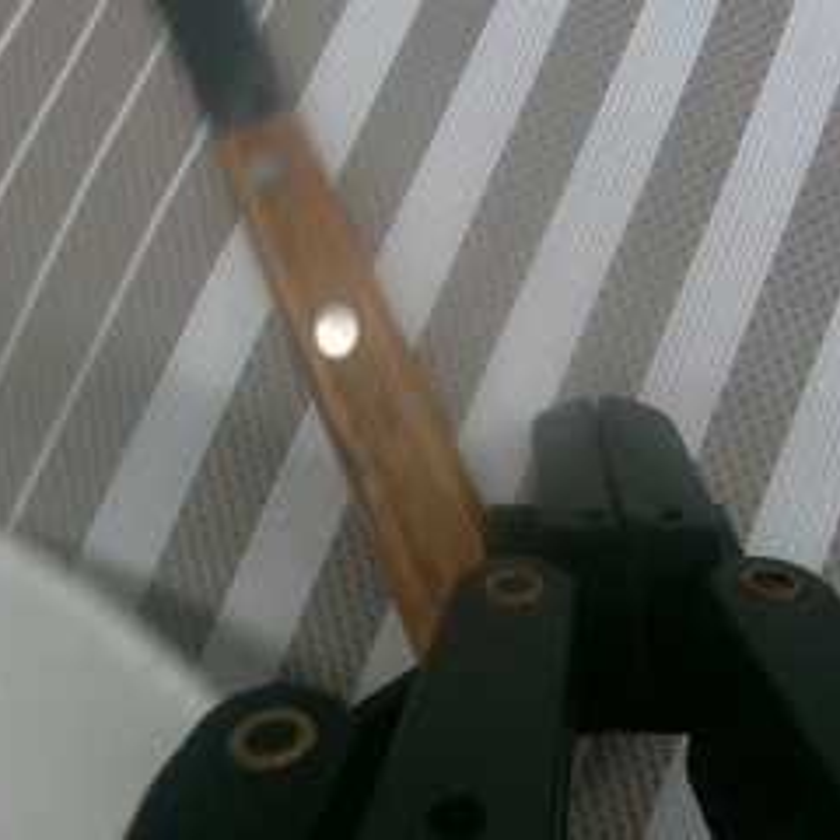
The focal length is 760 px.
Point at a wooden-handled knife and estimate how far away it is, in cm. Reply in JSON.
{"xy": [355, 372], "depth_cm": 8.9}
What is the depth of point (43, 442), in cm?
11.3
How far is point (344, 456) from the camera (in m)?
0.088
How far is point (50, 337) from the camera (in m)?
0.116
